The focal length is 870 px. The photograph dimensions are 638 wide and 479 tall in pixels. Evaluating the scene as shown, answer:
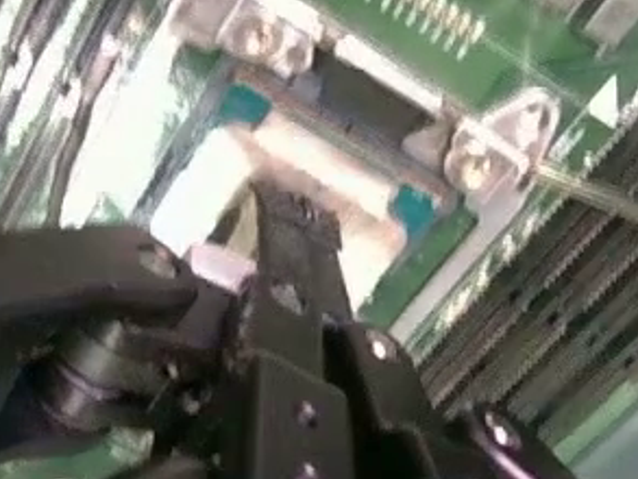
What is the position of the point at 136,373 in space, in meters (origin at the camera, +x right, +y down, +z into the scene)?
(-0.023, 0.017, 0.106)

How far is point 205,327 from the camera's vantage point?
0.377 ft

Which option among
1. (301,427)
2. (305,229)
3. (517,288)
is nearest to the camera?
(301,427)

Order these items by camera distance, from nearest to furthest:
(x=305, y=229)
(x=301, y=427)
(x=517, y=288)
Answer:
(x=301, y=427)
(x=305, y=229)
(x=517, y=288)

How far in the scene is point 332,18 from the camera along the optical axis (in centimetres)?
15.3

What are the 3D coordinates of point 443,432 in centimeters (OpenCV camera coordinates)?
(1.7, 2.6, 11.8)

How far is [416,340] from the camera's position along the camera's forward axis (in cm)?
18.4

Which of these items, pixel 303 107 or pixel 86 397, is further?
pixel 303 107

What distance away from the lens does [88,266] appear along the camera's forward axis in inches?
3.95

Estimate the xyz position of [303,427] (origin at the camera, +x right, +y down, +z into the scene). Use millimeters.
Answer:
(-2, 19, 89)

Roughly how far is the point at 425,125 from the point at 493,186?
1.7 centimetres

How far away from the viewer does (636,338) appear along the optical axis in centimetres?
18.6

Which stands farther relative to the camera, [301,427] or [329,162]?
[329,162]

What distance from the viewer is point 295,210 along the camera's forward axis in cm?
15.5

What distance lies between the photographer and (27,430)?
0.100 m

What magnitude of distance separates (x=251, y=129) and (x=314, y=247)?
1.00 inches

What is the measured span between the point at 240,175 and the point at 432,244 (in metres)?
0.041

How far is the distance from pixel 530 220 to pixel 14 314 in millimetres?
113

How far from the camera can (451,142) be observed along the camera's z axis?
160 millimetres

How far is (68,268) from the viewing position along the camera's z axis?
9.8cm

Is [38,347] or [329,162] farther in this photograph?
[329,162]

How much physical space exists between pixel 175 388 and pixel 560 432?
115 mm

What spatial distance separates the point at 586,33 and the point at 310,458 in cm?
10.4
